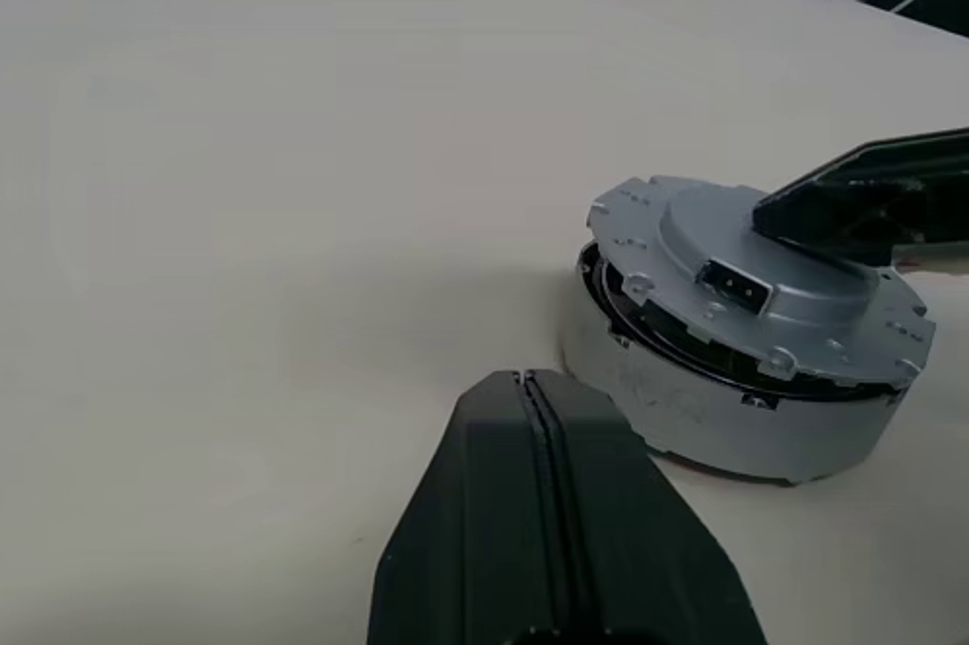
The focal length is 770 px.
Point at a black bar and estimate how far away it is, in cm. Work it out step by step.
Pixel: (925, 195)
Opposite edges: (911, 137), (930, 268)
Size in pixels = √((930 − 911)² + (268 − 137)²) = 132 px
Real size ≈ 3.0 cm
Distance = focal length × real size / size in pixels = 770 × 3.0 / 132 = 17.5 cm
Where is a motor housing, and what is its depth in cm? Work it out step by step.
Pixel: (723, 418)
Opposite edges: (581, 281), (910, 386)
Size in pixels = √((910 − 581)² + (386 − 281)²) = 345 px
Real size ≈ 7.9 cm
Distance = focal length × real size / size in pixels = 770 × 7.9 / 345 = 17.6 cm
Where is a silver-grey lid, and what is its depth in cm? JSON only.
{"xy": [752, 282], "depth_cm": 17.6}
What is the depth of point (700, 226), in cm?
18.7
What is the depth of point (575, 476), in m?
0.070
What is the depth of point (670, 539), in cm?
6.5
